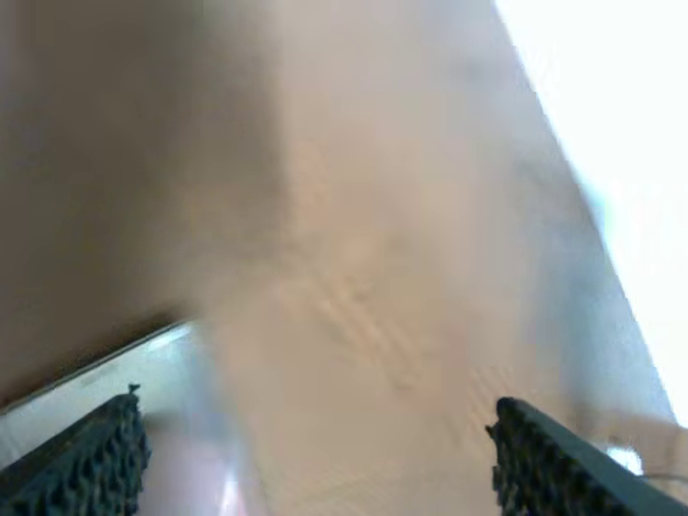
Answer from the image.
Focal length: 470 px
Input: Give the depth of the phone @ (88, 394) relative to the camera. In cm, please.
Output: 17.8
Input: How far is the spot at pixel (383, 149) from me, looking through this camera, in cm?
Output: 29.5
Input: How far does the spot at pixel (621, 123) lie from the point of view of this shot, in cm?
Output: 48.2
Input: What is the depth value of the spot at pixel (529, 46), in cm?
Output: 43.1
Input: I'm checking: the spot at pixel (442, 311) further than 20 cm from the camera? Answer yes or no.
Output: Yes
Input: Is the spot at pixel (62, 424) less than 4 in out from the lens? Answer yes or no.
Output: No
